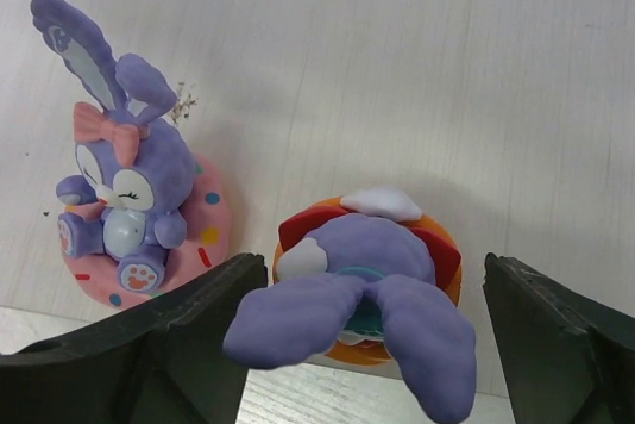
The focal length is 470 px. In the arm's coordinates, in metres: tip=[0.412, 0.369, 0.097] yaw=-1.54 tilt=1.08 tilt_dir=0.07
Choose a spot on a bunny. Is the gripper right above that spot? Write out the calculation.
Bunny: pixel (137, 164)
Going straight down, the gripper lands at: (367, 246)
Offset right in the image ~ -0.065 m
Offset up in the image ~ 0.022 m
Image right, in the arm's axes = (cos(yaw), sin(yaw)) = (cos(-1.54), sin(-1.54)) = (0.031, -1.000)
Image up, in the arm's axes = (-sin(yaw), cos(yaw)) = (1.000, 0.031)
Move = offset right * image right + offset up * image up = -0.065 * (0.031, -1.000) + 0.022 * (1.000, 0.031) = (0.020, 0.066) m
New position = tip + move = (0.412, 0.369) + (0.020, 0.066) = (0.432, 0.435) m
Distance to move = sqrt(0.020**2 + 0.066**2) = 0.069 m
Lined up (within 0.02 m)? 0.069 >= 0.02, so no
